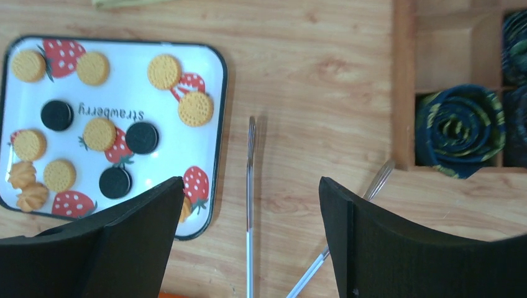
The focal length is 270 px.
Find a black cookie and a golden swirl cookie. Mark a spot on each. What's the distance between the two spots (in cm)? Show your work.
Black cookie: pixel (57, 111), depth: about 39.4 cm
Golden swirl cookie: pixel (22, 172), depth: about 40.7 cm
Offset in the image plane: about 11.2 cm
Depth offset = 40.7 - 39.4 = 1.3 cm
Total distance = sqrt(offset in the image plane^2 + depth offset^2) = sqrt(11.2^2 + 1.3^2) = 11.3 cm
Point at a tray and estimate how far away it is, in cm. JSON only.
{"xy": [125, 100], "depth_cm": 38.5}
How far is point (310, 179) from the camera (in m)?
0.349
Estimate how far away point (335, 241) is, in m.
0.118
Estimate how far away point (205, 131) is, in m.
0.364
